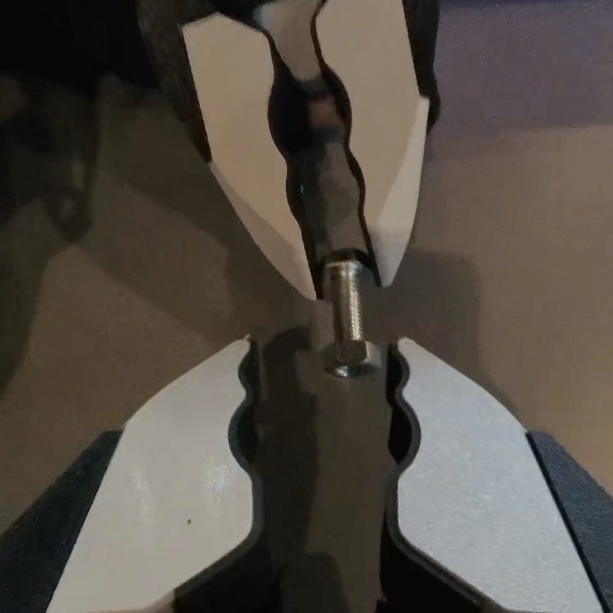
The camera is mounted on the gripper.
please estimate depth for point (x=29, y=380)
18.1 cm

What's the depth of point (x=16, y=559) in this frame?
6.5 cm

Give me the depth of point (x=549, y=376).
17.7 cm

